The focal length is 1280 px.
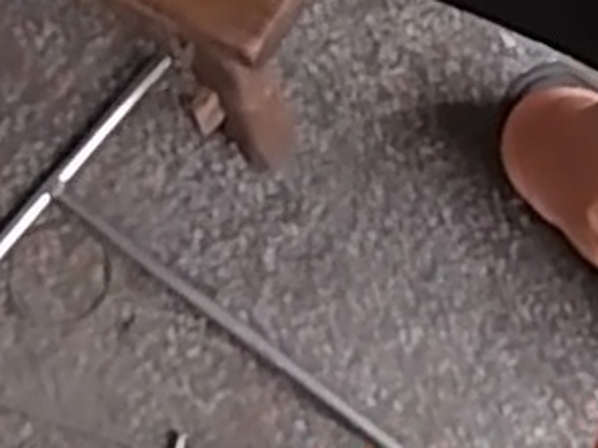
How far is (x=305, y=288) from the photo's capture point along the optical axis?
65.8 cm

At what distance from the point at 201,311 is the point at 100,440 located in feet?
0.261

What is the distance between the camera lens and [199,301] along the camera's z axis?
25.90 inches

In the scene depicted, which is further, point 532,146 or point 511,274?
point 511,274

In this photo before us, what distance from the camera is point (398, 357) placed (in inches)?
25.42

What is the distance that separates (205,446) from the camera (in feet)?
2.102

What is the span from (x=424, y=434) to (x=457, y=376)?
33 millimetres

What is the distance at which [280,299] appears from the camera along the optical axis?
0.656 metres

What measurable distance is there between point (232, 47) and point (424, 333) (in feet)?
0.705

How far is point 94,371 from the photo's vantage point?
65.5cm

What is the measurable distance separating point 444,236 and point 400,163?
46 mm

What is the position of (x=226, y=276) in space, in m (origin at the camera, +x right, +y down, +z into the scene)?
(-0.037, 0.027, 0.661)

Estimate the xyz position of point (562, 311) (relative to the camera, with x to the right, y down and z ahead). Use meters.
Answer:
(0.133, 0.044, 0.647)

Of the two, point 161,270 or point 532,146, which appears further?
point 161,270

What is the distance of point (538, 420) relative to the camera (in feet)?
2.079

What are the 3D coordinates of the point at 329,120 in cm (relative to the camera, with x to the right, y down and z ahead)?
(1.6, -5.5, 68.0)

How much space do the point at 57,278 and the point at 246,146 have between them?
117 mm

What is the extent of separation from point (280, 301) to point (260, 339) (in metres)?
0.022

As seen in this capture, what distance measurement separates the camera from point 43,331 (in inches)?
26.03

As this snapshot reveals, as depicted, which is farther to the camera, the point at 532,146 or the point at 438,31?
the point at 438,31

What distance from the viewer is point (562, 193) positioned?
555 millimetres
